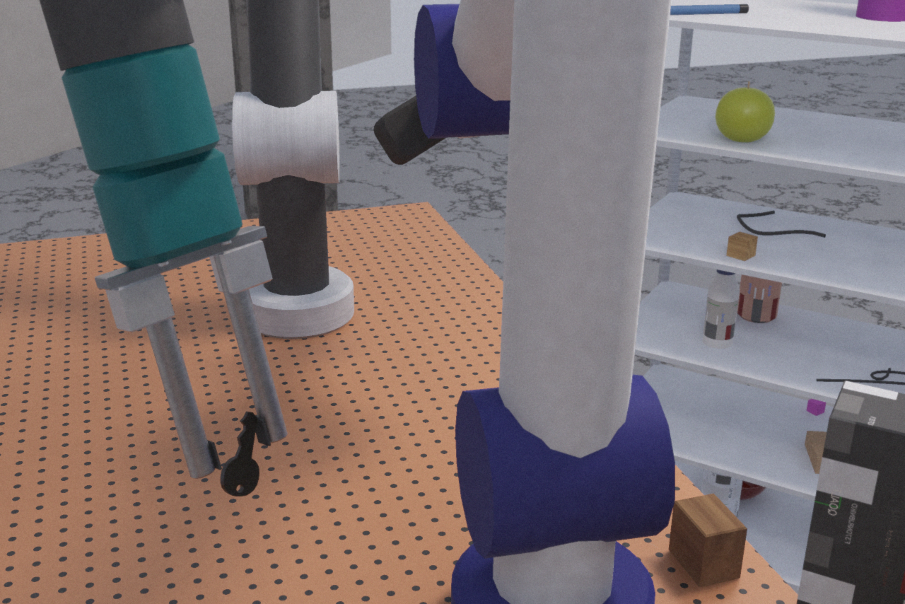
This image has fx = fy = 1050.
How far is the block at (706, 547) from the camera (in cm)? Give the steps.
Physical size ≈ 5.7 cm
Edges: (702, 585), (712, 494)
Apparent size = √((712 - 702)² + (585 - 494)²) = 92 px
Depth = focal length × physical size / apparent size = 1050 × 5.7 / 92 = 65.1 cm
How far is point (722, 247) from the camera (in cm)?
163.4
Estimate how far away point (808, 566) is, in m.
0.484
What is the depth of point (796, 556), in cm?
176.6
